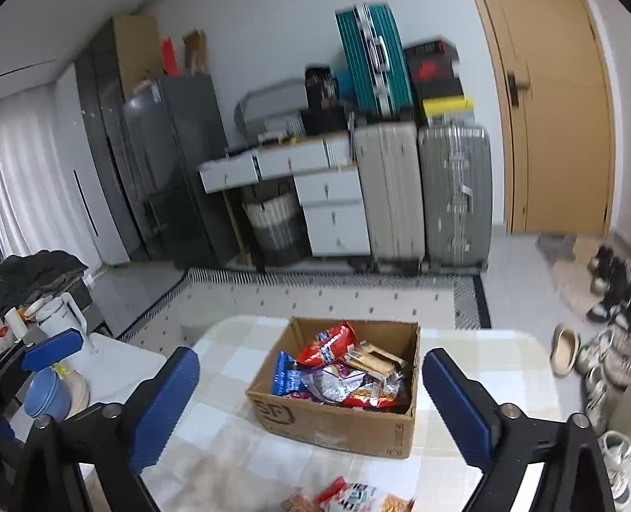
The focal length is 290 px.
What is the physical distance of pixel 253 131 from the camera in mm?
1863

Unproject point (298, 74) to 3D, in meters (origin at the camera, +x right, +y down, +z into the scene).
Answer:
(-0.108, -1.191, 1.602)

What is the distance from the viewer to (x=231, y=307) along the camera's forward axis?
1558mm

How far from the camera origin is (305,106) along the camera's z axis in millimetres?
1664

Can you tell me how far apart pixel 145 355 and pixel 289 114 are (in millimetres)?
1627

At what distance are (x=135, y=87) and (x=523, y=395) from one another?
8.473 ft

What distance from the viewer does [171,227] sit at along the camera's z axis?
201.0 cm

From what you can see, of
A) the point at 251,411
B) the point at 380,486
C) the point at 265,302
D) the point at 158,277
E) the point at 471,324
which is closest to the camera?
the point at 380,486

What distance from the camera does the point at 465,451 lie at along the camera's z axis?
6.6cm

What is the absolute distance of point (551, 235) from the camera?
150.7 centimetres

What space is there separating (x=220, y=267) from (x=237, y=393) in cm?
168.1

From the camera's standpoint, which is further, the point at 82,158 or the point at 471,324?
the point at 82,158

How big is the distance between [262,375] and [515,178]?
184.6 cm

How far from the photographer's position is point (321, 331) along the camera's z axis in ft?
1.384

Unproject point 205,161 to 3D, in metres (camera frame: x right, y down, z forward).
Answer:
(-0.754, -0.668, 1.812)

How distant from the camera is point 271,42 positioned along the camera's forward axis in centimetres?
152.9

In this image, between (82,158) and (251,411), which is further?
(82,158)

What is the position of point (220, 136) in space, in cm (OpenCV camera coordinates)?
(-69.7, -89.6, 191.4)

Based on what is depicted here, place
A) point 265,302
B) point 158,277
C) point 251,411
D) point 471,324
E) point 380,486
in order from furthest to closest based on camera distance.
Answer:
point 158,277 → point 265,302 → point 471,324 → point 251,411 → point 380,486

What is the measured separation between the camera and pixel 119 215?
7.402 ft

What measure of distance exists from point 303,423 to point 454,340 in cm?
29.1

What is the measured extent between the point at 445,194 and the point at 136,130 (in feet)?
6.820

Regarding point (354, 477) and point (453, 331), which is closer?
point (354, 477)
